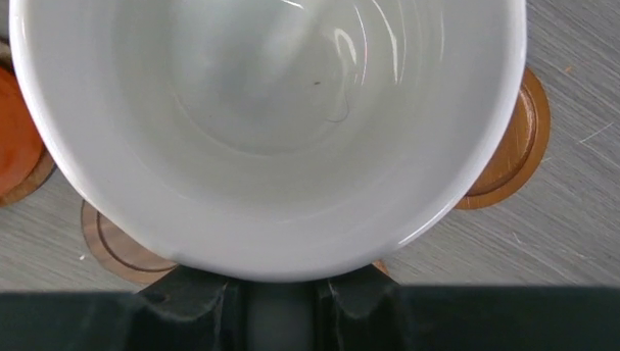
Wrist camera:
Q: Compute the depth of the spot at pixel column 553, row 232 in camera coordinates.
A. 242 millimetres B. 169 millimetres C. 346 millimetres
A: C
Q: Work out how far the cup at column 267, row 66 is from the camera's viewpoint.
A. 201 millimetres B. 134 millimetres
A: B
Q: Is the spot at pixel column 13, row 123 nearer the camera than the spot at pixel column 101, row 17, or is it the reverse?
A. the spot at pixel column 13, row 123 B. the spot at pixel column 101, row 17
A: B
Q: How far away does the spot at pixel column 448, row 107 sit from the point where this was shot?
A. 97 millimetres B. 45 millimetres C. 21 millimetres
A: A
